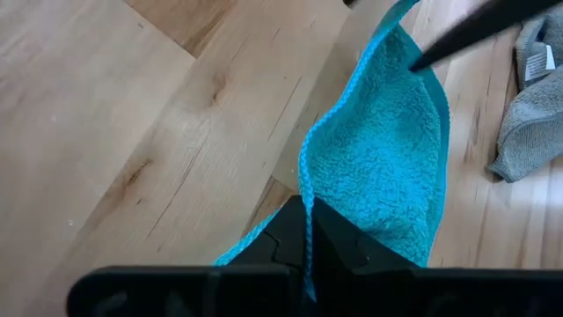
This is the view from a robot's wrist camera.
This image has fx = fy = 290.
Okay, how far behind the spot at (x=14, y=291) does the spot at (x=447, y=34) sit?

6.8 centimetres

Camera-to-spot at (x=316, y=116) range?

11.8 centimetres

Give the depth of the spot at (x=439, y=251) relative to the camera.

16.7 centimetres

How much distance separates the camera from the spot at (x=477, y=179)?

20.1 centimetres

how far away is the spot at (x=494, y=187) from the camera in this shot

21.8 centimetres

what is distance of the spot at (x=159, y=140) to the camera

8.4 centimetres

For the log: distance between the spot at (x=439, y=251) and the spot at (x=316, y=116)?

11.7 centimetres

